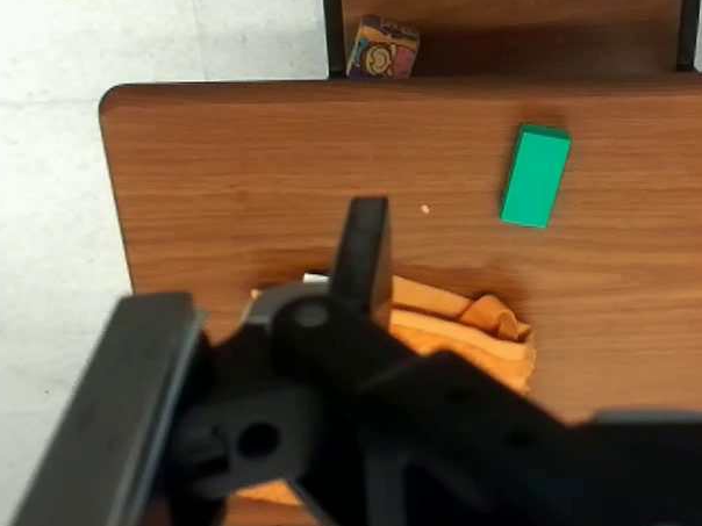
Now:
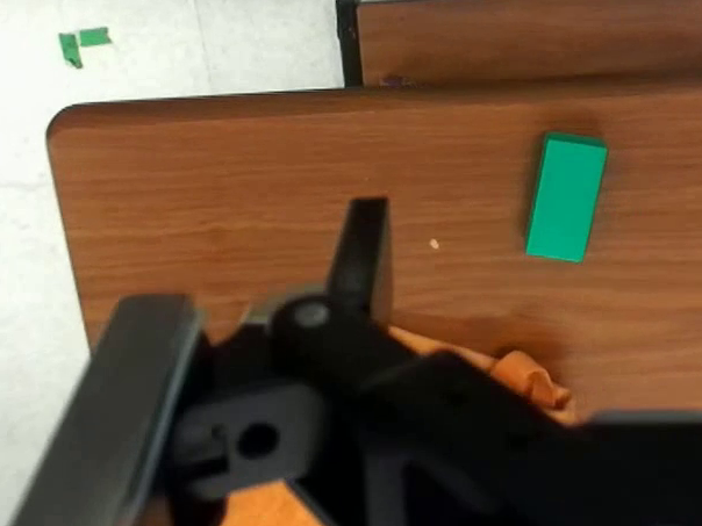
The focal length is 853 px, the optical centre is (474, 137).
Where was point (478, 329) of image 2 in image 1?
[457, 276]
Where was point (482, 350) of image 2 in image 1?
[460, 292]
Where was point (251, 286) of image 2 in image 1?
[273, 237]
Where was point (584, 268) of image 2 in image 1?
[547, 231]
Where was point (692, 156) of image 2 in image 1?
[639, 146]
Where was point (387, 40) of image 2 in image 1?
out of view
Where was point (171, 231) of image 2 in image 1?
[204, 192]
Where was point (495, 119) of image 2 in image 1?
[480, 111]
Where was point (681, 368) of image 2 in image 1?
[622, 311]
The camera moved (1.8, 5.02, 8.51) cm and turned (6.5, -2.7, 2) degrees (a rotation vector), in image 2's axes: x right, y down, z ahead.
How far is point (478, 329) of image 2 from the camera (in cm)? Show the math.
Same point in image 1: (457, 276)
Lens distortion: small
With the camera's turn undone = (457, 276) rotated by (-6.5, 2.7, -2) degrees = (504, 378)
Disparity in y = 378 - 329 = 49 px
Pixels from centre = 378 - 137 = 241 px
Depth = (focal length * move down - pixels from centre * move ahead) / disparity = (853 * 5.02 - 241 * 8.51) / 49 = (4282.06 - 2050.91) / 49 = 2231.15 / 49 = 45.5 cm
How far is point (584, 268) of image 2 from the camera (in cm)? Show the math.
Same point in image 1: (547, 231)
Lens distortion: small
With the camera's turn undone = (547, 231) rotated by (-6.5, 2.7, -2) degrees = (595, 328)
Disparity in y = 328 - 268 = 60 px
Pixels from centre = 328 - 137 = 191 px
Depth = (focal length * move down - pixels from centre * move ahead) / disparity = (853 * 5.02 - 191 * 8.51) / 60 = (4282.06 - 1625.41) / 60 = 2656.65 / 60 = 44.3 cm
